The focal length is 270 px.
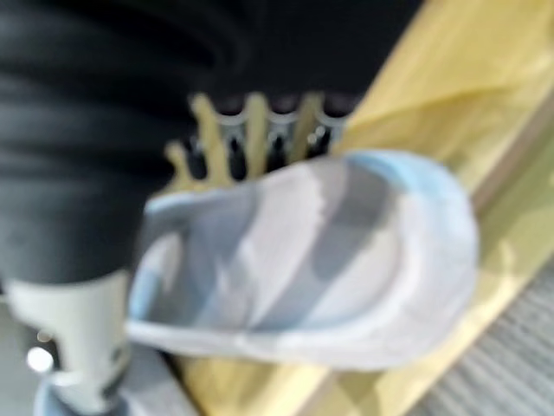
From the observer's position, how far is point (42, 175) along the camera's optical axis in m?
0.07

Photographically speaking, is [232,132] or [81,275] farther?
[232,132]

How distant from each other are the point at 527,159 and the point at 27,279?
1.017 feet

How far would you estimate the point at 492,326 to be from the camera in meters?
0.30

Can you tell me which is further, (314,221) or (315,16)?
(314,221)

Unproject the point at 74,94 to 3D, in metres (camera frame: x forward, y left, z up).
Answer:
(0.054, 0.037, 0.025)

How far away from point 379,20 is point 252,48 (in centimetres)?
3.1

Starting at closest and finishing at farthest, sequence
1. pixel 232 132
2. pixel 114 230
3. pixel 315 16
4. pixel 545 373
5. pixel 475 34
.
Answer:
pixel 315 16 < pixel 114 230 < pixel 232 132 < pixel 475 34 < pixel 545 373

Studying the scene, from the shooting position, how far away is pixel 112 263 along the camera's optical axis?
92 millimetres

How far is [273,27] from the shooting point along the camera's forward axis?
0.06 meters

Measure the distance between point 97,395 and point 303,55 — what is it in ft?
0.59

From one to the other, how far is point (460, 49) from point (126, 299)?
28.5 centimetres

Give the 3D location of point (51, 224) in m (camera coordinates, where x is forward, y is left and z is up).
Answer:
(0.075, 0.058, -0.001)

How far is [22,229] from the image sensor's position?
0.247 ft

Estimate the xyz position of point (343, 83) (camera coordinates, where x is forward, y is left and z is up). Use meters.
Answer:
(0.081, -0.023, 0.040)

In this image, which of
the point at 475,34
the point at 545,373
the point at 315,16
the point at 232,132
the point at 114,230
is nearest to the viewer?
the point at 315,16

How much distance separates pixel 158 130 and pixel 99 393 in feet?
0.48

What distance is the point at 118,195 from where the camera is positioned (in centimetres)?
7.4

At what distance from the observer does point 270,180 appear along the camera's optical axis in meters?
0.15

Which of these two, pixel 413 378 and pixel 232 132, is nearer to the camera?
pixel 232 132

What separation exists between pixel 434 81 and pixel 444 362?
9.60 inches

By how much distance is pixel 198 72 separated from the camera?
2.42 inches

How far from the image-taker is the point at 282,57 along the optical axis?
0.07 metres
